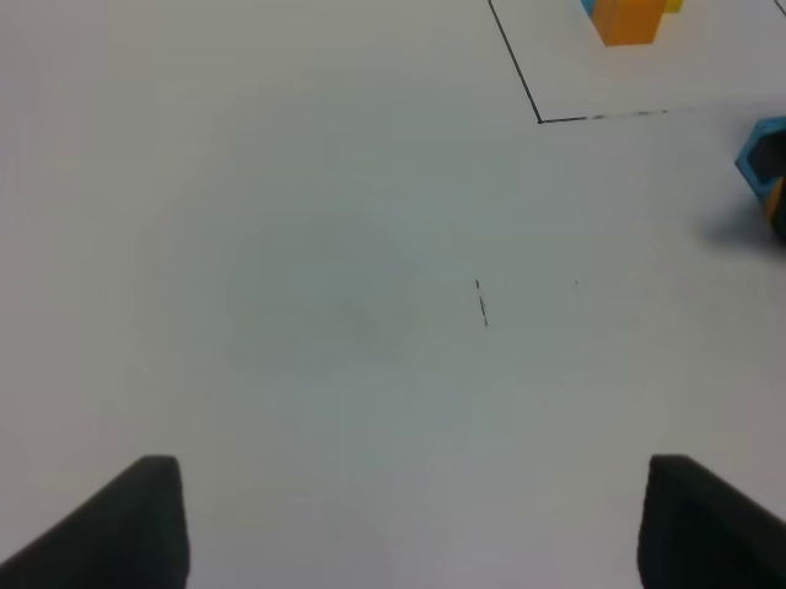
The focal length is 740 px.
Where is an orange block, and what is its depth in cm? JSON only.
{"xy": [623, 21], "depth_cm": 57.5}
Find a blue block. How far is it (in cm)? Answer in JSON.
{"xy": [768, 125], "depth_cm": 47.9}
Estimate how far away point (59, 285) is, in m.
0.434
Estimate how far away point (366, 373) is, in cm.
40.8
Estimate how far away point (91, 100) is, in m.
0.529
